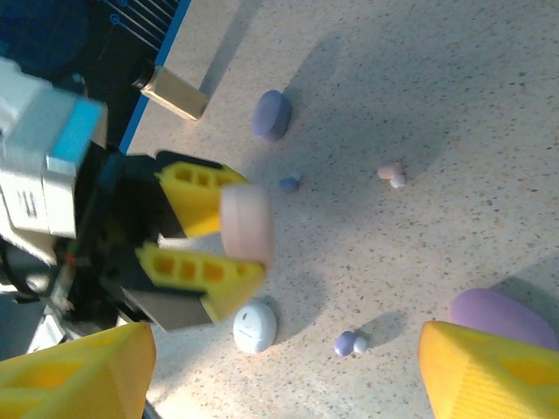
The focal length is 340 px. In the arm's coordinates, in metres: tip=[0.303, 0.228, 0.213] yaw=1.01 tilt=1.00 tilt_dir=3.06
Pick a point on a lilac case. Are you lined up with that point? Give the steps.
Lilac case: at (502, 316)
Spot straight below the gripper: (451, 345)
Offset right in the image ≈ 0.038 m
Offset up in the image ≈ 0.015 m
Image right, in the arm's axes = (cos(yaw), sin(yaw)) = (cos(1.01), sin(1.01)) = (0.532, 0.847)
Image up, in the arm's axes = (-sin(yaw), cos(yaw)) = (-0.847, 0.532)
Move = offset right × image right + offset up × image up = 0.038 × (0.532, 0.847) + 0.015 × (-0.847, 0.532) = (0.008, 0.040) m
Target = tip + move = (0.303, 0.228) + (0.008, 0.040) = (0.311, 0.268) m
Distance to move = √(0.008² + 0.040²) = 0.041 m
Lined up (within 0.02 m)? 0.041 ≥ 0.02, so no
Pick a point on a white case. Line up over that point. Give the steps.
White case: at (254, 327)
Spot straight below the gripper: (451, 345)
Offset right in the image ≈ -0.168 m
Offset up in the image ≈ 0.019 m
Image right, in the arm's axes = (cos(yaw), sin(yaw)) = (cos(1.01), sin(1.01)) = (0.532, 0.847)
Image up, in the arm's axes = (-sin(yaw), cos(yaw)) = (-0.847, 0.532)
Move = offset right × image right + offset up × image up = -0.168 × (0.532, 0.847) + 0.019 × (-0.847, 0.532) = (-0.105, -0.132) m
Target = tip + move = (0.303, 0.228) + (-0.105, -0.132) = (0.198, 0.096) m
Distance to move = √((-0.105)² + (-0.132)²) = 0.169 m
Lined up to begin with (within 0.02 m)? 0.169 ≥ 0.02, so no
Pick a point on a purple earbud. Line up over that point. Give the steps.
Purple earbud: at (350, 342)
Spot straight below the gripper: (451, 345)
Offset right in the image ≈ -0.074 m
Offset up in the image ≈ 0.003 m
Image right, in the arm's axes = (cos(yaw), sin(yaw)) = (cos(1.01), sin(1.01)) = (0.532, 0.847)
Image up, in the arm's axes = (-sin(yaw), cos(yaw)) = (-0.847, 0.532)
Move = offset right × image right + offset up × image up = -0.074 × (0.532, 0.847) + 0.003 × (-0.847, 0.532) = (-0.042, -0.061) m
Target = tip + move = (0.303, 0.228) + (-0.042, -0.061) = (0.261, 0.167) m
Distance to move = √((-0.042)² + (-0.061)²) = 0.074 m
Lined up to begin with (within 0.02 m)? 0.074 ≥ 0.02, so no
